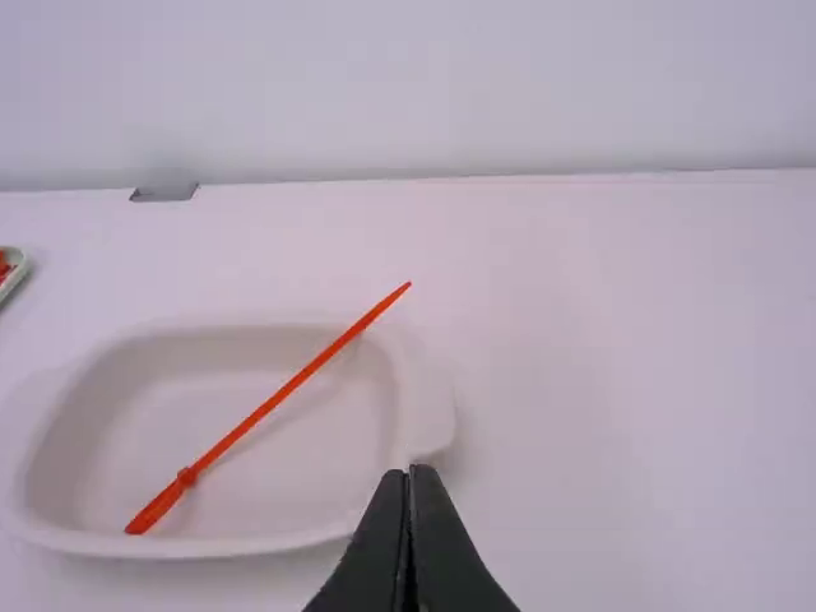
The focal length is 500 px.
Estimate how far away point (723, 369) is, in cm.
32.6
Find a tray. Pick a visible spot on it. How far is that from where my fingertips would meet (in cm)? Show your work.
Where the fingertips would meet: pixel (413, 495), depth ≈ 9.5 cm
Tray: pixel (140, 407), depth ≈ 30.4 cm
Ahead = object depth - fingertip depth = 30.4 - 9.5 = 20.9 cm
Right of the fingertips ≈ -16.5 cm
Down from the fingertips ≈ 2.4 cm
Straight-line distance = √(ahead² + right² + down²) = √(20.9² + (-16.5)² + 2.4²) = 26.7 cm
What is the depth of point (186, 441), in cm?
28.8
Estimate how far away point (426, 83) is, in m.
0.49
